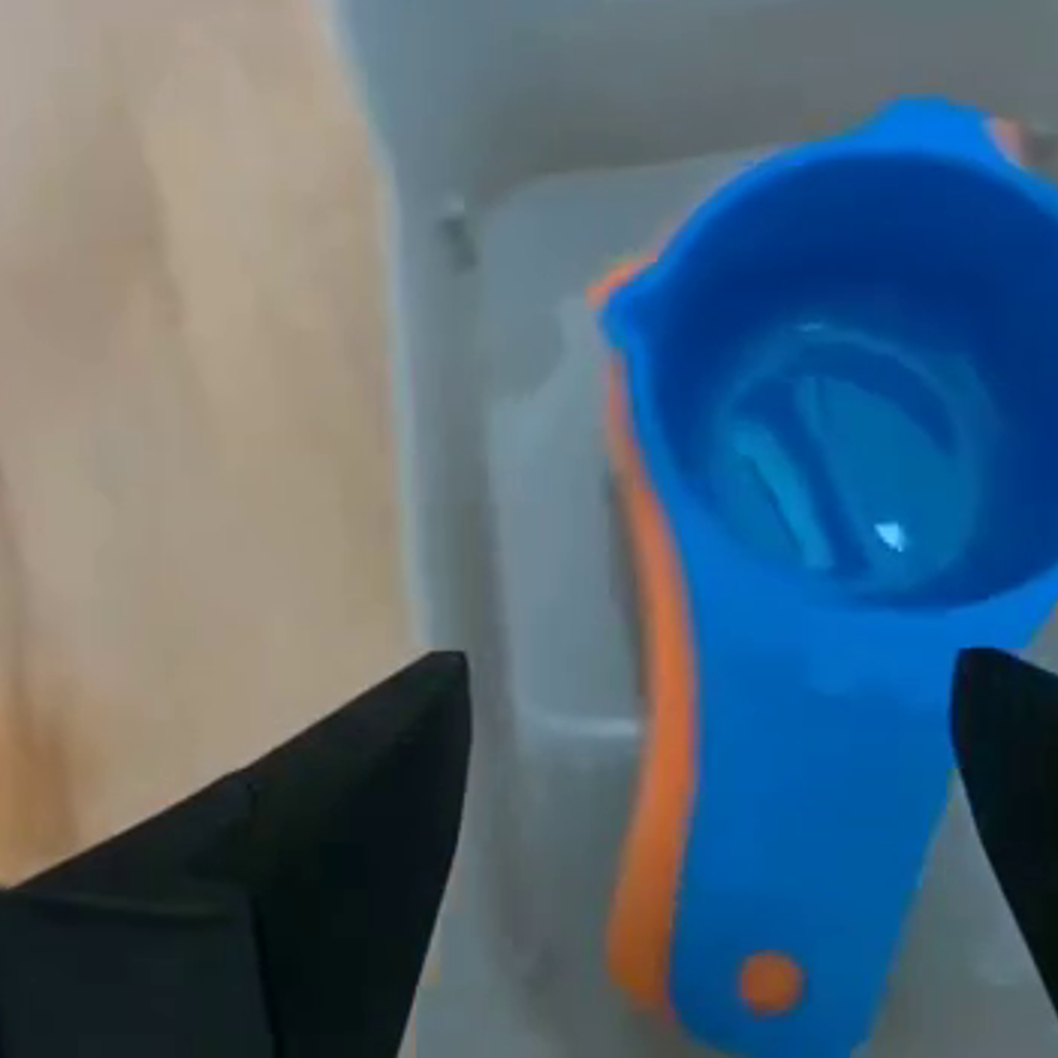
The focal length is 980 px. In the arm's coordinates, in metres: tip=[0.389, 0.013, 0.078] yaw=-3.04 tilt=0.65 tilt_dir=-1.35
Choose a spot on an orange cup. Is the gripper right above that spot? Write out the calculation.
Orange cup: pixel (655, 848)
Going straight down, the gripper lands at: (707, 710)
Error right in the picture ≈ -0.008 m
Error up in the picture ≈ -0.018 m
Picture right, in the arm's axes = (cos(yaw), sin(yaw)) = (cos(-3.04), sin(-3.04)) = (-0.995, -0.101)
Picture up, in the arm's axes = (-sin(yaw), cos(yaw)) = (0.101, -0.995)
Move = error right · picture right + error up · picture up = -0.008 · (-0.995, -0.101) + (-0.018) · (0.101, -0.995) = (0.006, 0.019) m
New position = tip + move = (0.389, 0.013) + (0.006, 0.019) = (0.395, 0.032) m
Length of the move = √(0.006² + 0.019²) = 0.01992 m
Lined up (within 0.02 m)? 0.01992 < 0.02, so yes
